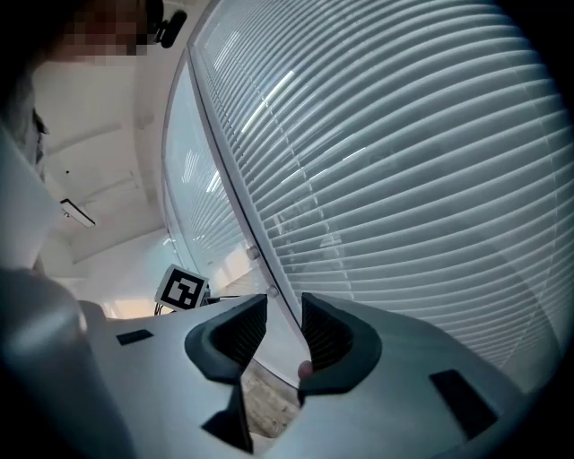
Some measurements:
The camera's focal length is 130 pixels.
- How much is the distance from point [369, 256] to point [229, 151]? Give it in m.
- 0.374 m.
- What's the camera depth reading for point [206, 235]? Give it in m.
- 0.603 m.
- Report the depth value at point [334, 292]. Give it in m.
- 0.237 m.
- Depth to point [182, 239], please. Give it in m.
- 1.169 m.
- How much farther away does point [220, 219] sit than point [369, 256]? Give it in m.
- 0.270 m.
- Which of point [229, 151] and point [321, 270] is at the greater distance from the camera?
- Point [229, 151].
